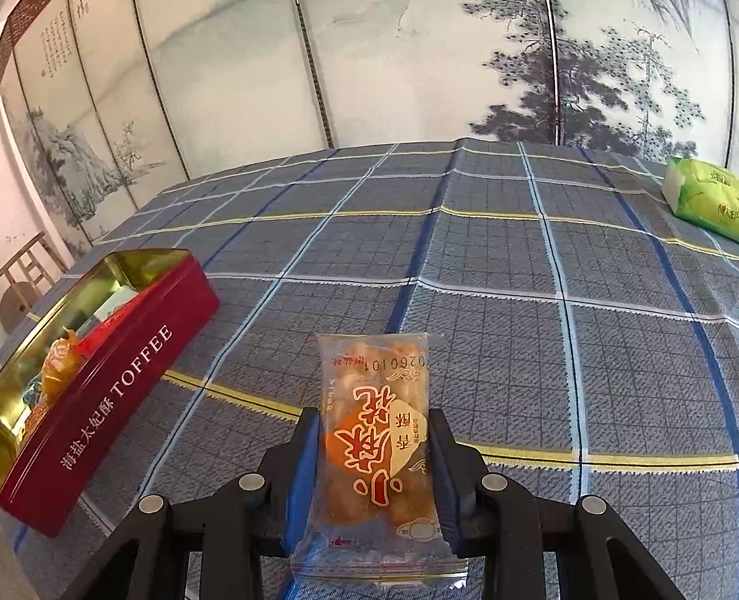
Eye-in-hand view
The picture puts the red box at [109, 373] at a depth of 16.2 cm.
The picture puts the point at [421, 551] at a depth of 8.7 cm.
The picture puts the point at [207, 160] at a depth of 85.0 cm.
